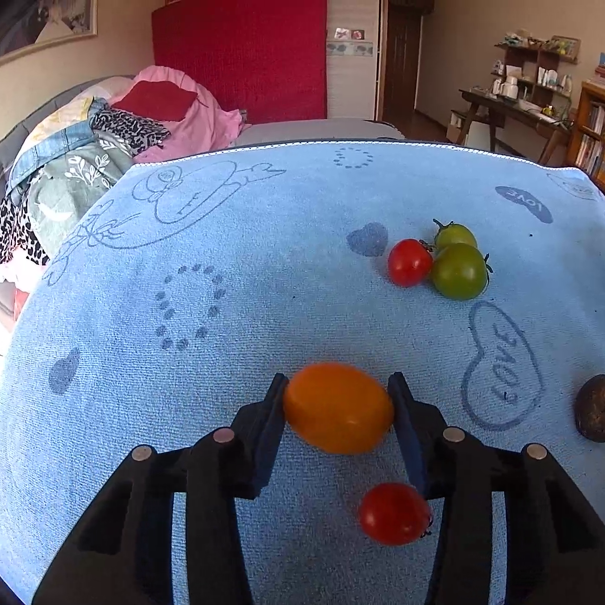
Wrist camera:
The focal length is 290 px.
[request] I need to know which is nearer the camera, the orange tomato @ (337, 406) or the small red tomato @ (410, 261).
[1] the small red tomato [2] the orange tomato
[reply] 2
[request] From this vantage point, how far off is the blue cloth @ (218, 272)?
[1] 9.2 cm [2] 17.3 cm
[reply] 2
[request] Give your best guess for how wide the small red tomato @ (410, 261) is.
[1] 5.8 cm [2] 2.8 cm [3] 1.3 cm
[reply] 2
